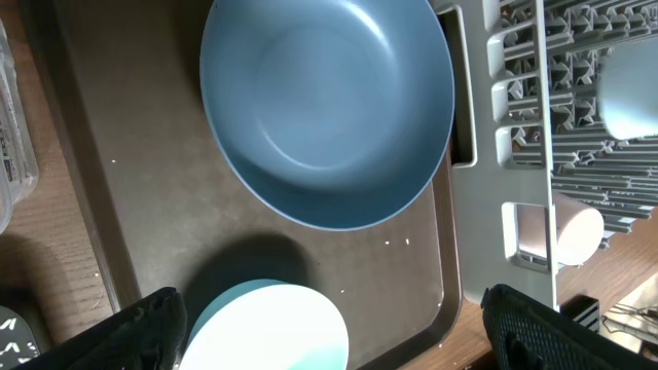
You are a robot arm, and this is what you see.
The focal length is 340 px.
The lateral shift required before the jaws line up with the brown tray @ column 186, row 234 is one hundred one millimetres to the left.
The range from the camera to the brown tray is two hundred thirty-four millimetres.
